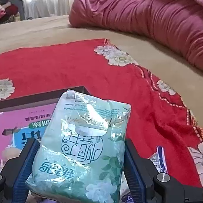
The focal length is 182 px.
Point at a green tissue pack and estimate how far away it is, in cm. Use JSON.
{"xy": [81, 152], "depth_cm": 9.5}
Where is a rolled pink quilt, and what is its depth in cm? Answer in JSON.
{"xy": [187, 32], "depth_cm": 52.3}
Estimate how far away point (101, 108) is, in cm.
11.5
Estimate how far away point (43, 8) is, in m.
2.557
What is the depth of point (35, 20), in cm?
157.1
